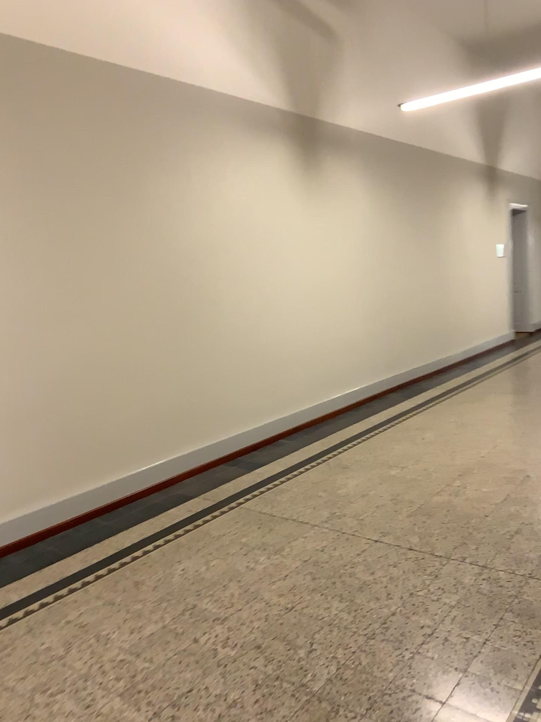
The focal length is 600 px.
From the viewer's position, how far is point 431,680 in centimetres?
218

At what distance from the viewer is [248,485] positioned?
4.36 m

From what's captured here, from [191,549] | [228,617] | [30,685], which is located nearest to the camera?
[30,685]

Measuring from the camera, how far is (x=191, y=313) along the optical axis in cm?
474

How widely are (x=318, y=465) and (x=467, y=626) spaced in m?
2.29

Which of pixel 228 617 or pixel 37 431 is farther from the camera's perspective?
pixel 37 431

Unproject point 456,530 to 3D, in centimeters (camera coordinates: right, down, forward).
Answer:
(103, 95, 336)

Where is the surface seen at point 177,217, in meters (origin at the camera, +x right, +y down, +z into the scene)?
(-0.72, -1.08, 4.60)

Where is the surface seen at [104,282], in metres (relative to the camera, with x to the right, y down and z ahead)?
(-1.13, -0.52, 4.08)

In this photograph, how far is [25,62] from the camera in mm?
3596

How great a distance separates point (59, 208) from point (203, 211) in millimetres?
1310

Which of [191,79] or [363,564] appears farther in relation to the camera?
[191,79]

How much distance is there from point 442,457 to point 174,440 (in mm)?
2063

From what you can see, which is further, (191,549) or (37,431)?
(37,431)

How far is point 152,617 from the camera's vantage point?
107 inches

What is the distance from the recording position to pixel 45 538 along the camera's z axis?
3664mm

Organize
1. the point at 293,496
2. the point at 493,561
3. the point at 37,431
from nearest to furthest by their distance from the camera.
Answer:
the point at 493,561
the point at 37,431
the point at 293,496

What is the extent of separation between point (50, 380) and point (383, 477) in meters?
2.36

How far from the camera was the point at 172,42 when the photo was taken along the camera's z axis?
4.51m

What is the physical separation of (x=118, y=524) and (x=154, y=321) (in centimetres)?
147

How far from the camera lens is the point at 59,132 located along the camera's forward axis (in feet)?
12.4

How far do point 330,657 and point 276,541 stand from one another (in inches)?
43.4

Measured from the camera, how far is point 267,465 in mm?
4770
